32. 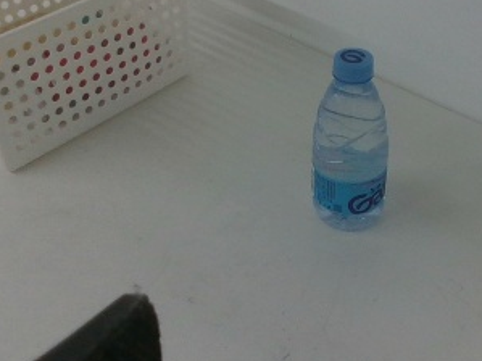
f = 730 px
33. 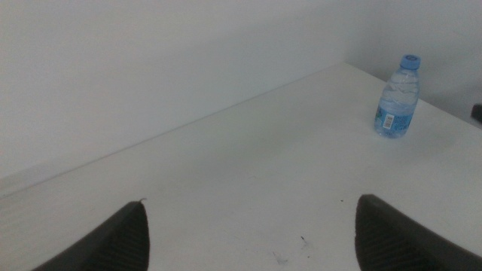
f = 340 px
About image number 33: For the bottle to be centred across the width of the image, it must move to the left.
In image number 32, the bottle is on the right.
